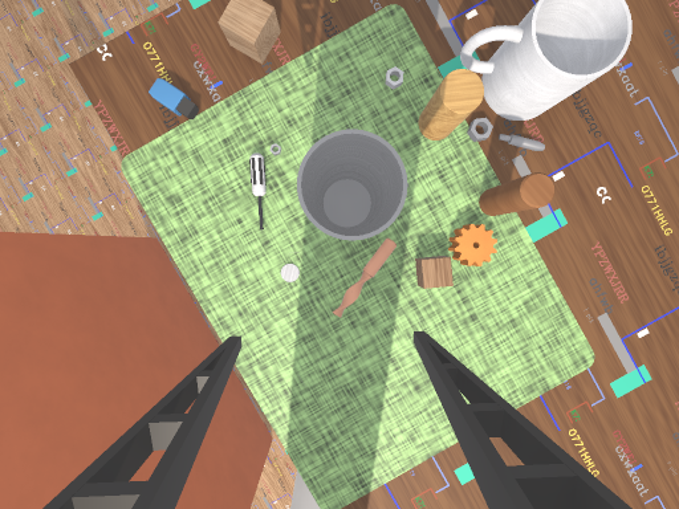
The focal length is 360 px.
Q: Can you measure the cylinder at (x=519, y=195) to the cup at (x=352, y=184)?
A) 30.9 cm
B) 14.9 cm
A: B)
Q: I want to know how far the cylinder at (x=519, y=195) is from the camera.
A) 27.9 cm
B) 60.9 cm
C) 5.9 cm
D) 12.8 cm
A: A)
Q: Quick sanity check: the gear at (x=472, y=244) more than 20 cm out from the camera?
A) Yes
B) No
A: A)
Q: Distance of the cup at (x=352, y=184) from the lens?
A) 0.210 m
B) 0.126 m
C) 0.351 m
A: C)
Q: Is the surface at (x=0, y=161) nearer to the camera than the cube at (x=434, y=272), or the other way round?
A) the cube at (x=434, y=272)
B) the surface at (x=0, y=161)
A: A)
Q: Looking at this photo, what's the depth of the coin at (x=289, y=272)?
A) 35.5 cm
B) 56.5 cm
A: A)
